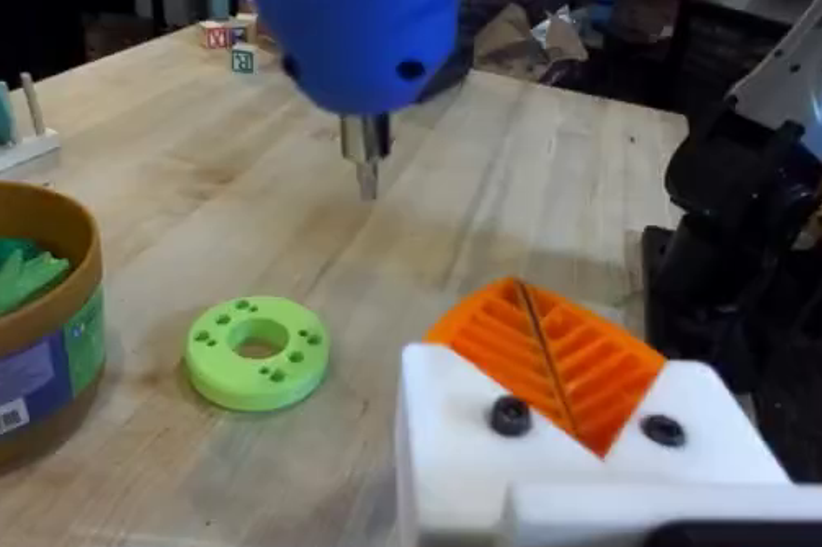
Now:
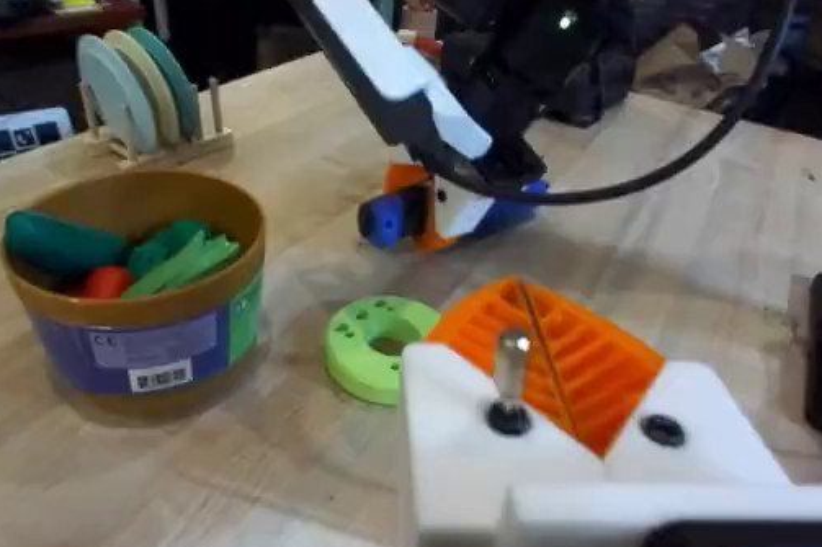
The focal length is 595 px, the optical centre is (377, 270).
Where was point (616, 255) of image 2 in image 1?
[472, 228]
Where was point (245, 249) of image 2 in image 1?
[77, 264]
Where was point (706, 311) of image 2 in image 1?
[557, 273]
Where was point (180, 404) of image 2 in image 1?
[17, 450]
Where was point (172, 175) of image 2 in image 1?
out of view
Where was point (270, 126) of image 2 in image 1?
[102, 124]
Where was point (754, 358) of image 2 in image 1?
[601, 312]
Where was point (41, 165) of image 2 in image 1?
out of view
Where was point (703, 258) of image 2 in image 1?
[549, 224]
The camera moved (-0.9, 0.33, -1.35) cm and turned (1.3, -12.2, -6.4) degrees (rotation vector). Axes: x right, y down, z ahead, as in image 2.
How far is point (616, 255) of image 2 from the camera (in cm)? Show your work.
In image 1: (472, 228)
Lens distortion: small
With the camera's turn undone = (472, 228) rotated by (-1.3, 12.2, 6.4) degrees = (612, 258)
Shift in x = 612 - 616 = -4 px, too small to triangulate
Estimated depth ≈ 53.6 cm
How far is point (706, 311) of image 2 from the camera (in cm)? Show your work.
In image 1: (557, 273)
Lens distortion: small
With the camera's turn undone = (557, 273) rotated by (-1.3, 12.2, 6.4) degrees = (705, 317)
Shift in y = 317 - 311 = 6 px, too small to triangulate
Estimated depth ≈ 47.9 cm
